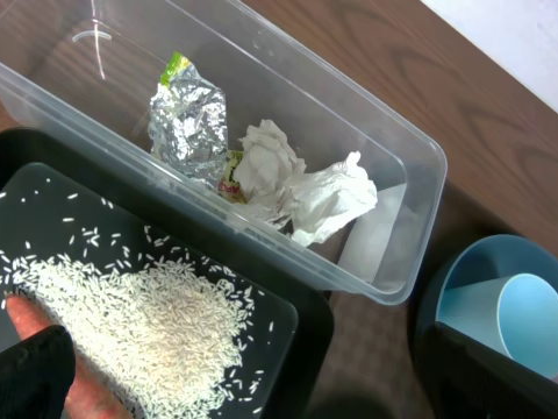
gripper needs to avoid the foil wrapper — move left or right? right
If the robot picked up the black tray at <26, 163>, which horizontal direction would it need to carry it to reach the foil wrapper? right
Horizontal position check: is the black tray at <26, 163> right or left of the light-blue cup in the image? left
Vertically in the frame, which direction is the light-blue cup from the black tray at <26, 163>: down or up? down
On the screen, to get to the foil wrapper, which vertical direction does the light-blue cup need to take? up
